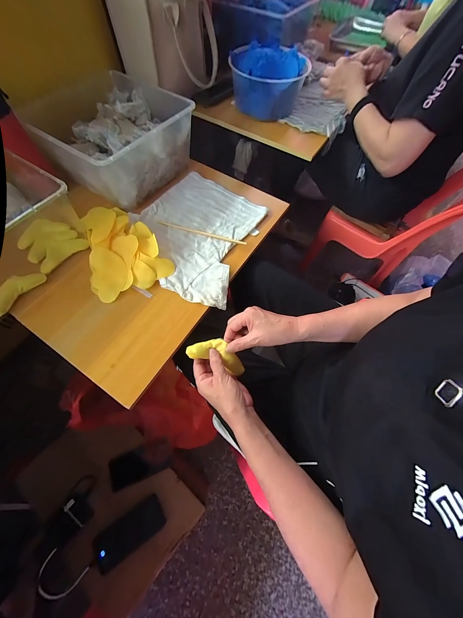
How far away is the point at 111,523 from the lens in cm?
54.4

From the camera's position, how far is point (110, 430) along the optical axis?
0.623 metres

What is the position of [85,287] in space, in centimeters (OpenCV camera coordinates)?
(-30.6, -4.6, 46.7)

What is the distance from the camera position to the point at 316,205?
3.666 ft

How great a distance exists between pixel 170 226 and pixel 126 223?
9.8 cm

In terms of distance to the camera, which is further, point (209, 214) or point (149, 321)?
point (209, 214)

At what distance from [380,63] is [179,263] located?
2.709ft

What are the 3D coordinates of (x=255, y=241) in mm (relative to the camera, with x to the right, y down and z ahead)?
(58, -161, 534)

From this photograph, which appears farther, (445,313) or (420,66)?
(420,66)

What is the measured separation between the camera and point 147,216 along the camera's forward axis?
55.0cm

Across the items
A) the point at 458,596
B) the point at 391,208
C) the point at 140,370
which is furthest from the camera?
the point at 391,208

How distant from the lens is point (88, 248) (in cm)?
50.3

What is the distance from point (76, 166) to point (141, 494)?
81.3cm

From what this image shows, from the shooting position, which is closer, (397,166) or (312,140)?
(397,166)

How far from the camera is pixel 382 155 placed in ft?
1.816

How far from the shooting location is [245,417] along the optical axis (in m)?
0.332

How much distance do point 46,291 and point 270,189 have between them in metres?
1.016

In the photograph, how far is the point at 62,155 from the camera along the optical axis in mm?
485

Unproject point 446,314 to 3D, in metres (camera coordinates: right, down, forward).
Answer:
(0.212, 0.005, 0.219)

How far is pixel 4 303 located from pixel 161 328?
0.307 metres

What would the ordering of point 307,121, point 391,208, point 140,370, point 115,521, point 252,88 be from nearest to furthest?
point 140,370 → point 115,521 → point 252,88 → point 307,121 → point 391,208

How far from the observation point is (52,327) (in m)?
0.424

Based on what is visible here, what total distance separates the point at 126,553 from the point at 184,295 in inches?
24.48
